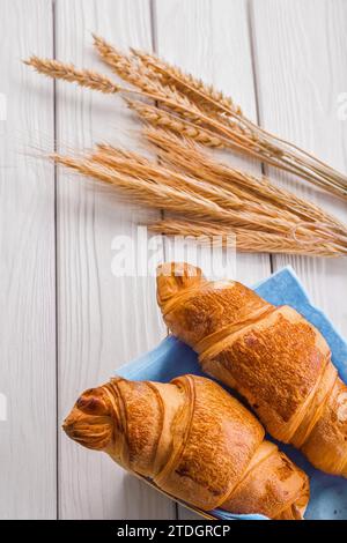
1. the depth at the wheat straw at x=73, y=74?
79.2 cm
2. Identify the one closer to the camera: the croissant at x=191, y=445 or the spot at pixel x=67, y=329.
The croissant at x=191, y=445
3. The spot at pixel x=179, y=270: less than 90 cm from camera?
Yes
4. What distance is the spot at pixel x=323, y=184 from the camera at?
84.1 cm
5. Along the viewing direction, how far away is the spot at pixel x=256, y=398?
66.3 cm
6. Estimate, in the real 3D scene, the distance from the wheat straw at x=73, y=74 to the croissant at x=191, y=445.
30.7 cm
